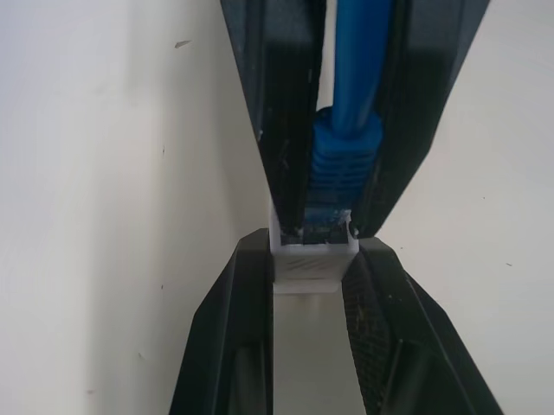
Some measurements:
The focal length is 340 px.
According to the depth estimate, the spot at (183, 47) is 138 millimeters from the camera.
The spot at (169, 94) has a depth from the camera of 133 millimeters.
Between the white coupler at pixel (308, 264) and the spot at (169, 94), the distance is 91 millimeters.
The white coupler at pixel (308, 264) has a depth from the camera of 83 millimeters.
